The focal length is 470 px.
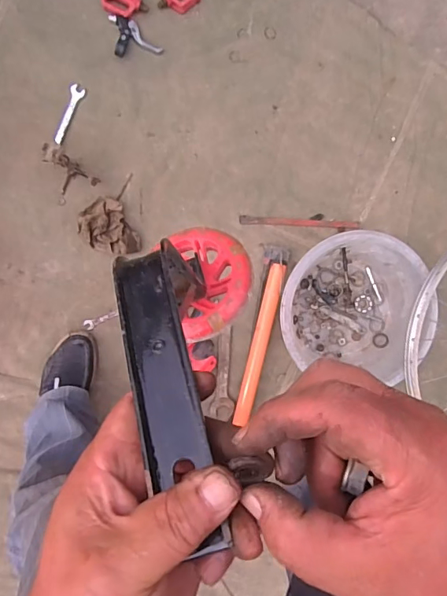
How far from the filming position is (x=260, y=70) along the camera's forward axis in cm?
103.0

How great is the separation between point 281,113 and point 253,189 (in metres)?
0.182

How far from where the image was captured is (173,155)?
1.012m

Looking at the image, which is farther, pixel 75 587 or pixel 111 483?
pixel 111 483

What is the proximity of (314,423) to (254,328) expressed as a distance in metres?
0.891

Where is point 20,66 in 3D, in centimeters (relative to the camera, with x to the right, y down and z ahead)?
(-40.4, -46.2, 93.2)

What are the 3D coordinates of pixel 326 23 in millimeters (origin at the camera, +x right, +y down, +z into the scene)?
(231, -616, 1049)

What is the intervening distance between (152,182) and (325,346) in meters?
0.543

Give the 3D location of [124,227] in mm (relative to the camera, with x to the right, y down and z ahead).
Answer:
(-208, -148, 984)

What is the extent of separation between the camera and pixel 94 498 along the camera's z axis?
0.688ft

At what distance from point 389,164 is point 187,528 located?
3.557ft

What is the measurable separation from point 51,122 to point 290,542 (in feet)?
3.181

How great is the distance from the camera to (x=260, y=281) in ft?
3.472

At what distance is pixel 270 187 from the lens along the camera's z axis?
3.436ft

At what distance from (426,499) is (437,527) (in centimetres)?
1.0

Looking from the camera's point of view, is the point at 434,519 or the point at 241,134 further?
the point at 241,134

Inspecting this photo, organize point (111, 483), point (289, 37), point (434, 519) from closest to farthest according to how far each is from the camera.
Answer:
1. point (434, 519)
2. point (111, 483)
3. point (289, 37)

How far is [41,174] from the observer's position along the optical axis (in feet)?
3.165

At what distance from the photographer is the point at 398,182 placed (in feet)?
3.629

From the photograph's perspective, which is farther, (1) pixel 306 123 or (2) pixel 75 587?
(1) pixel 306 123

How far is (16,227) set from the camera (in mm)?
970

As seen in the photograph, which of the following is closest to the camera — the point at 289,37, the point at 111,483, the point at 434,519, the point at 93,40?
the point at 434,519

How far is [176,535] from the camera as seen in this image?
0.606ft
